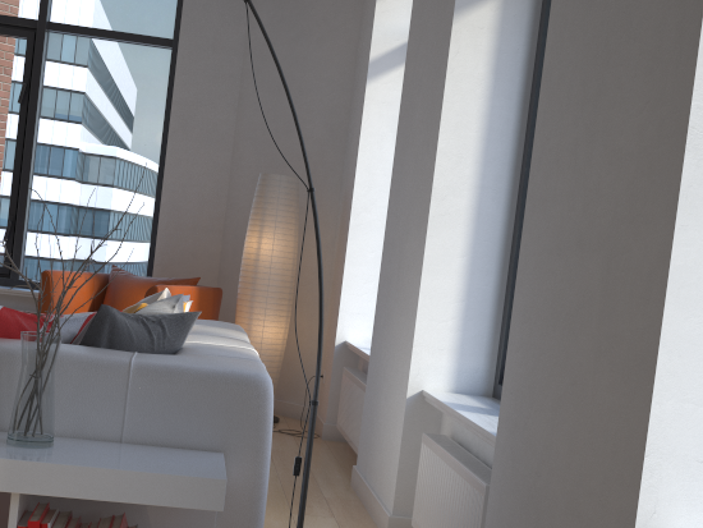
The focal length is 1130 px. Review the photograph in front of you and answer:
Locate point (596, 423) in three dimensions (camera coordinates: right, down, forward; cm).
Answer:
(52, 34, 239)

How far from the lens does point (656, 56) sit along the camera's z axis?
2.32 m

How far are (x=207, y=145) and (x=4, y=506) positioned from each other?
511cm

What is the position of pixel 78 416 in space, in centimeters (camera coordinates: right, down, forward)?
(-74, 41, 304)

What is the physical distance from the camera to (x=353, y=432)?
5879 mm

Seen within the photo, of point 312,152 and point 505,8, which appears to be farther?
point 312,152

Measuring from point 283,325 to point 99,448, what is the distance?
4.14 m

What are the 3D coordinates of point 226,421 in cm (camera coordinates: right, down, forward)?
(-34, 43, 310)

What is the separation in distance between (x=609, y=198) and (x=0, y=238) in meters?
6.47

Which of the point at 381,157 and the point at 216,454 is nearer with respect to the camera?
the point at 216,454

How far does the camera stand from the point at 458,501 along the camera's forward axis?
3.60 m

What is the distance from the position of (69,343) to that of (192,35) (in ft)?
15.6

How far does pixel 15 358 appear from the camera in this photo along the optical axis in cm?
303

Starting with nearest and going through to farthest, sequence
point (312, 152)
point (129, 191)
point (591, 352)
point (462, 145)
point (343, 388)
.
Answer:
1. point (591, 352)
2. point (462, 145)
3. point (343, 388)
4. point (312, 152)
5. point (129, 191)

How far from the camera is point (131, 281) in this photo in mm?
7161

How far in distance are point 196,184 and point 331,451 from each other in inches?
96.9

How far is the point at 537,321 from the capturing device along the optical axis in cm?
288

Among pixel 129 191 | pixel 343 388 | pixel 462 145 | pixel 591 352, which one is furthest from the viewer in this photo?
pixel 129 191

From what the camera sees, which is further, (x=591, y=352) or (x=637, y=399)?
(x=591, y=352)

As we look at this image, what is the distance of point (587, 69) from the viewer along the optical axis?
8.99ft

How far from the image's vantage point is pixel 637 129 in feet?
7.78

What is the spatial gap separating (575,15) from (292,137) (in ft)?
15.8

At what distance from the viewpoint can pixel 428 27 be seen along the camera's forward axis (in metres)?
4.89
